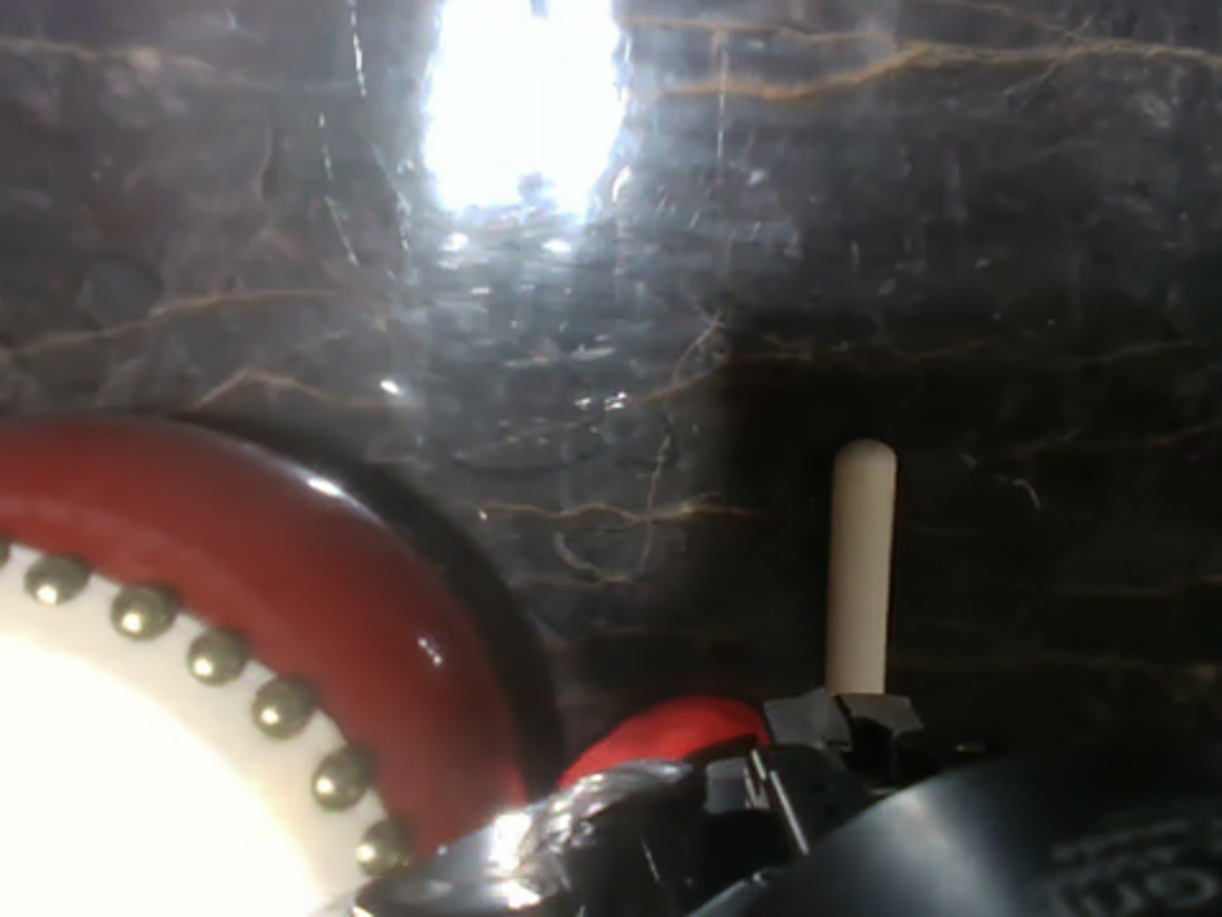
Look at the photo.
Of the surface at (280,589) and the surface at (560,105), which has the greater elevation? surface at (280,589)
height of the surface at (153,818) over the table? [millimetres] 112
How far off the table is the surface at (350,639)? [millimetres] 84
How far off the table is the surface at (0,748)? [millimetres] 112
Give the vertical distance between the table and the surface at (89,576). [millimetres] 104
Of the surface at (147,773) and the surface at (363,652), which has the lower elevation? surface at (363,652)
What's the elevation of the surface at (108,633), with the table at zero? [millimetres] 109
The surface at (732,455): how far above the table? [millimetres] 0
